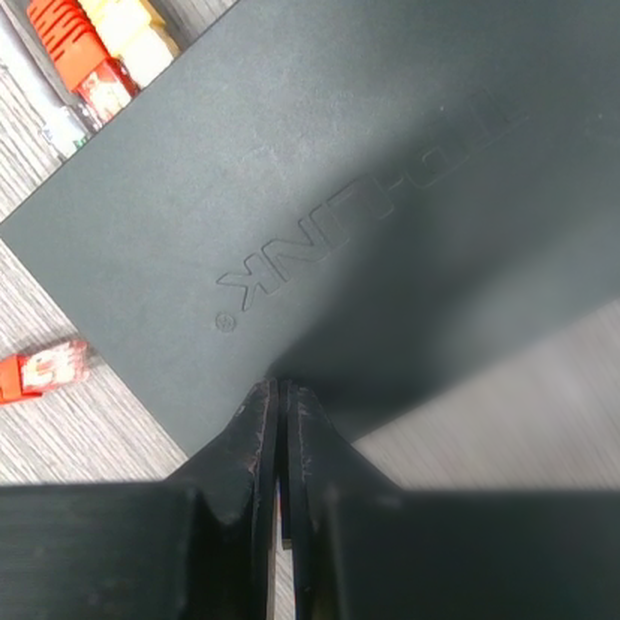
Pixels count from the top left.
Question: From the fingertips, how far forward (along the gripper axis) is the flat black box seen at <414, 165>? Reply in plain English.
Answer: The flat black box seen at <414, 165> is 2.8 cm ahead.

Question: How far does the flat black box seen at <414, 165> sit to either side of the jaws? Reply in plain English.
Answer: About 2.9 cm to the right.

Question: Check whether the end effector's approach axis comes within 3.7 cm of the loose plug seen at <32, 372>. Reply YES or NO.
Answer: NO.

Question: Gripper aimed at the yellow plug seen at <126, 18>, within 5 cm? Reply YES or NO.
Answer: NO.

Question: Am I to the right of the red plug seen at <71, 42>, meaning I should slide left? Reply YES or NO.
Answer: YES.

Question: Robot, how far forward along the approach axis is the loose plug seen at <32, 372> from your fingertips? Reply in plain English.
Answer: 2.3 cm from the fingertips.

